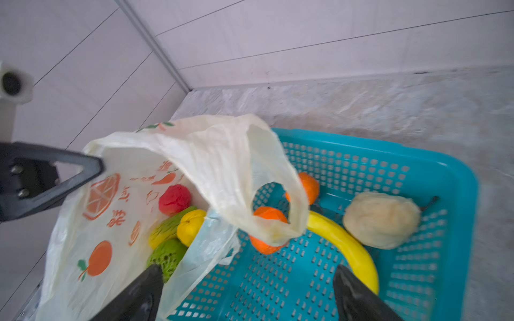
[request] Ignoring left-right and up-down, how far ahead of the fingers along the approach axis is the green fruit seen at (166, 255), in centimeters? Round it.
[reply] Around 17 centimeters
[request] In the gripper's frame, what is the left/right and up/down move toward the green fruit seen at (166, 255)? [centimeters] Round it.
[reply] 15 centimeters left, 19 centimeters down
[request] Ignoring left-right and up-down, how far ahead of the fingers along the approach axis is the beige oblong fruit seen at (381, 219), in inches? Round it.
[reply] Around 4 inches
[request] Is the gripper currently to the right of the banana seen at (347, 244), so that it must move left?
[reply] No
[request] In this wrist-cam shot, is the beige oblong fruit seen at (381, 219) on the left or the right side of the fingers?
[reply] Right
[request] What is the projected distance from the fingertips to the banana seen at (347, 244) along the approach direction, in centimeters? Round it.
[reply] Around 11 centimeters
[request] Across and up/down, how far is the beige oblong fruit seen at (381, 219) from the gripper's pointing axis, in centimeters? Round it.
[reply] 16 centimeters right, 6 centimeters down
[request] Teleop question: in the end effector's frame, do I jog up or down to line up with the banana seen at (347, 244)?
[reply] Down
